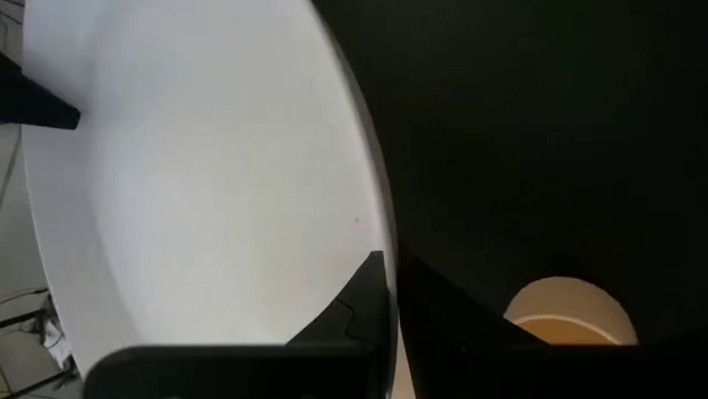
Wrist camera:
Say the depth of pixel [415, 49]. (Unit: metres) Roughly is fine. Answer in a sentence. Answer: The range from the camera to pixel [415, 49] is 0.35 metres.
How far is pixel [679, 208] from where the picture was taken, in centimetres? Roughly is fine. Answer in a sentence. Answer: In this image, the depth of pixel [679, 208] is roughly 25 centimetres.
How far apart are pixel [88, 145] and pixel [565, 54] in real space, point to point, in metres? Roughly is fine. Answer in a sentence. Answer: The straight-line distance between pixel [88, 145] and pixel [565, 54] is 0.34 metres.
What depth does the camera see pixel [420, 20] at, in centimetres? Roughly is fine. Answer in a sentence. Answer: Pixel [420, 20] has a depth from the camera of 35 centimetres.
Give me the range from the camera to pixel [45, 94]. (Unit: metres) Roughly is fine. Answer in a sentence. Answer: Pixel [45, 94] has a depth from the camera of 0.21 metres.
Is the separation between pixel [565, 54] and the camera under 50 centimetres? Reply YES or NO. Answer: YES.
